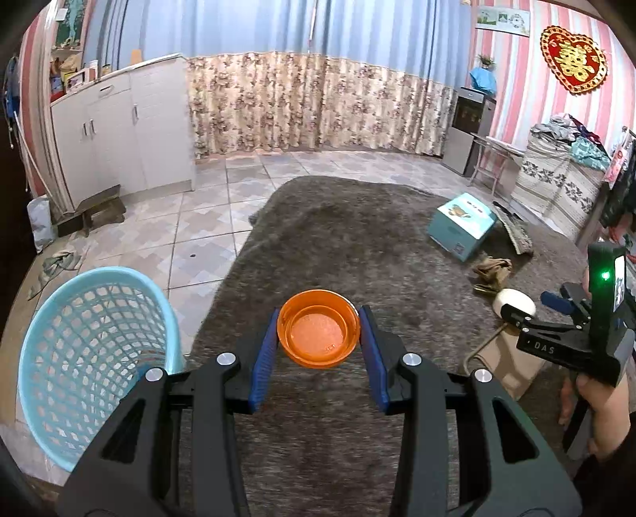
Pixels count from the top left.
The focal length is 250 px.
foreground pick, pixel (231, 373) vs pixel (512, 136)	pixel (231, 373)
3D distance between pixel (297, 250) and pixel (512, 136)	2.90 m
pixel (126, 273) compared to pixel (393, 80), nearer	pixel (126, 273)
